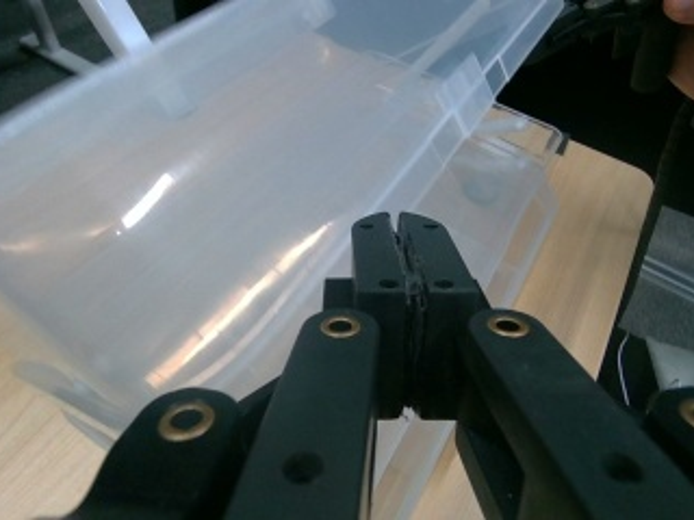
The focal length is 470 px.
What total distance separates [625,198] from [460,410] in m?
0.525

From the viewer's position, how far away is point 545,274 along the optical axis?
43.6 cm

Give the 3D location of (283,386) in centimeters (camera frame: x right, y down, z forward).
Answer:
(-0.9, 1.7, 6.4)

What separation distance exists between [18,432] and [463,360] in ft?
1.147

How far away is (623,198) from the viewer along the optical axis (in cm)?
51.2

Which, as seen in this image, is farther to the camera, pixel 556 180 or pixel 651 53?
pixel 556 180

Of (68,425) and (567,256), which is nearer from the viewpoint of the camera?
(68,425)

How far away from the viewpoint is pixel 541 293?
16.65 inches

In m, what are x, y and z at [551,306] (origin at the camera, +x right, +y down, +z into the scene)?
(0.183, 0.042, 0.415)

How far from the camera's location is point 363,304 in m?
0.086

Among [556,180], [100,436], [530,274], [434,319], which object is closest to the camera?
[434,319]

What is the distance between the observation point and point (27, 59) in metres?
1.677

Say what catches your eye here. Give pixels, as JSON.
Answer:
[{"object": "lid", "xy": [226, 185]}]

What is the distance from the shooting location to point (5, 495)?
0.294 metres

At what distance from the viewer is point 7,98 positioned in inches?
60.73

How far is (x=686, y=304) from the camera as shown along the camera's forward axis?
1.256 metres

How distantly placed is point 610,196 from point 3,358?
1.929ft

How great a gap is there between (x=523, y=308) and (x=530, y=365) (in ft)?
1.208
